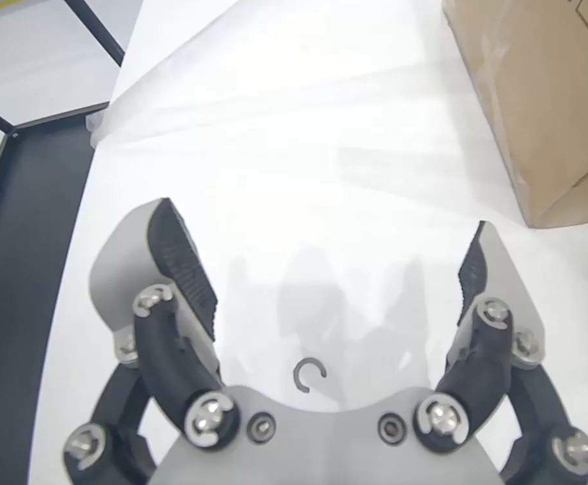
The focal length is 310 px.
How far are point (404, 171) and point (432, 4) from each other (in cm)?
19.6

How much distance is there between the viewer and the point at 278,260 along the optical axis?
0.208 meters

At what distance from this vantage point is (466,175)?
0.197m

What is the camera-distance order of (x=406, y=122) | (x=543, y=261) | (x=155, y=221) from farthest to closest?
(x=406, y=122)
(x=543, y=261)
(x=155, y=221)

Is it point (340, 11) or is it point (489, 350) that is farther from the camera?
point (340, 11)

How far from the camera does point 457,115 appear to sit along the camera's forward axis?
0.702ft

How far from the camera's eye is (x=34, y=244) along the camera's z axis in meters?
0.580

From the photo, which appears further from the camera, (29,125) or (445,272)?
(29,125)

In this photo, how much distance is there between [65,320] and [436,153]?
0.284m

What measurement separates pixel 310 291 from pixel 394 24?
25.8 cm

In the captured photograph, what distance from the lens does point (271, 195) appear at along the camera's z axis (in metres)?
0.227

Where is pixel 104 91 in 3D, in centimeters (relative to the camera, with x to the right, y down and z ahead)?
(-74.9, -59.0, 121.1)

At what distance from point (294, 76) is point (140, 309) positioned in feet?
0.827

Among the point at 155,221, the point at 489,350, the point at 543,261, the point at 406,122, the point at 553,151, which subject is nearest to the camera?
the point at 489,350

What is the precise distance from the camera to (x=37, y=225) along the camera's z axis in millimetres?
599

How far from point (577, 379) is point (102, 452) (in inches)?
7.98

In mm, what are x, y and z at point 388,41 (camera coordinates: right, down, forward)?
(84, -184, 256)

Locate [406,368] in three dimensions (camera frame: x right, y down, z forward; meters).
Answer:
(0.061, 0.069, 0.169)

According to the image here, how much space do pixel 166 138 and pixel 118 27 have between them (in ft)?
5.767

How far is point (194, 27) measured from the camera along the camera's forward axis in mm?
321

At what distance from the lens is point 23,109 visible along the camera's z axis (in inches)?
49.55

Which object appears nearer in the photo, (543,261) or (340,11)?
(543,261)

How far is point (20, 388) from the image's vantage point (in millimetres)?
481
